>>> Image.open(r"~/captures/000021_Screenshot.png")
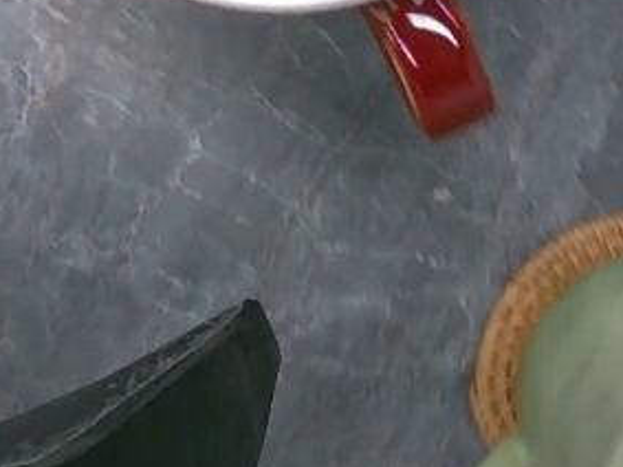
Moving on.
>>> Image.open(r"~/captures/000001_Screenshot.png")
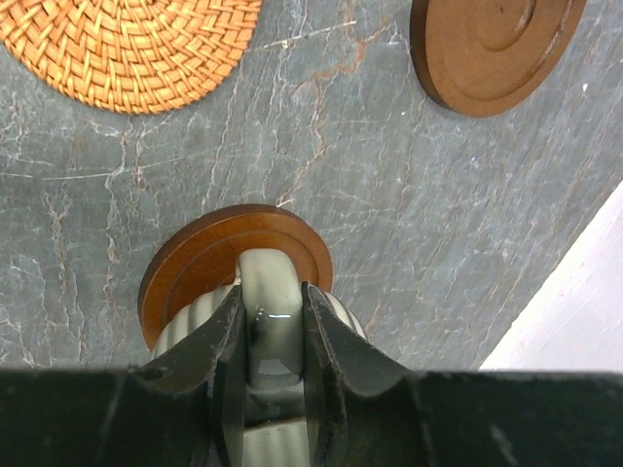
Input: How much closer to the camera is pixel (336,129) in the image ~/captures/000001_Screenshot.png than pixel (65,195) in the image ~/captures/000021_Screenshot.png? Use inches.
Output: 2.4 in
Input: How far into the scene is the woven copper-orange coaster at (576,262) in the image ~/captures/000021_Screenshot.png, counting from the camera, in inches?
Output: 10.9 in
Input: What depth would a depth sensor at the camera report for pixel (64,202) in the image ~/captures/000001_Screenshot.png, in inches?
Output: 6.6 in
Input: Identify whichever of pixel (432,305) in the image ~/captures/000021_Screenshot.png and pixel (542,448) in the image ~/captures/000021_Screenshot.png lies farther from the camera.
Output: Pixel (432,305) in the image ~/captures/000021_Screenshot.png
